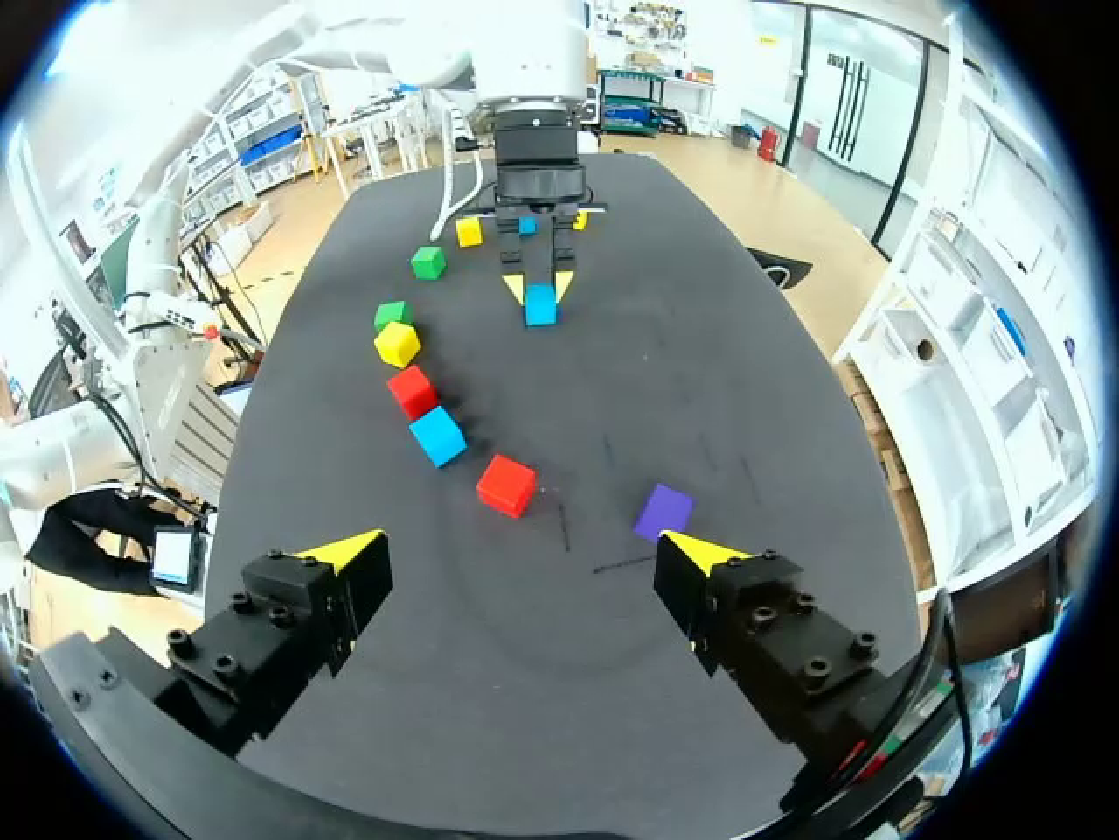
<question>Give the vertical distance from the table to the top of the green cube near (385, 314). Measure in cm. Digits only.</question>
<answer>2.9</answer>
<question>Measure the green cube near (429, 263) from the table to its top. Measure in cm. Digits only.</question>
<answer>2.9</answer>
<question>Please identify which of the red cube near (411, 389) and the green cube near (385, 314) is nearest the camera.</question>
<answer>red cube</answer>
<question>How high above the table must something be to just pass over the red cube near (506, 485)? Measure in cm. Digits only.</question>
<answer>3.0</answer>
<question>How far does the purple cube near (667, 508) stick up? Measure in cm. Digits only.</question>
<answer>3.1</answer>
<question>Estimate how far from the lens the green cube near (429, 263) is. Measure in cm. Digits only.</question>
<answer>40.5</answer>
